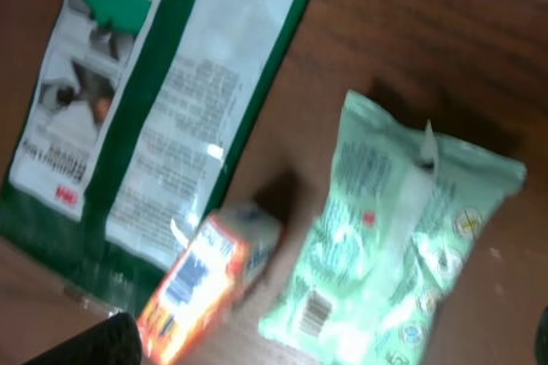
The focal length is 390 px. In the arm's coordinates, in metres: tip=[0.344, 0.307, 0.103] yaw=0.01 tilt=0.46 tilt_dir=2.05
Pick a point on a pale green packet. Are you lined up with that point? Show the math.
Pale green packet: at (395, 265)
Going straight down, the gripper lands at: (373, 276)
Error right in the picture ≈ 0.010 m
Error up in the picture ≈ 0.006 m
Picture right, in the arm's axes = (cos(yaw), sin(yaw)) = (cos(0.01), sin(0.01)) = (1.000, 0.010)
Picture up, in the arm's axes = (-sin(yaw), cos(yaw)) = (-0.010, 1.000)
Move = error right * picture right + error up * picture up = 0.010 * (1.000, 0.010) + 0.006 * (-0.010, 1.000) = (0.010, 0.006) m
Target = tip + move = (0.344, 0.307) + (0.010, 0.006) = (0.354, 0.313) m
Distance to move = sqrt(0.010^2 + 0.006^2) = 0.012 m
Lined up (within 0.02 m)? 0.012 < 0.02, so yes
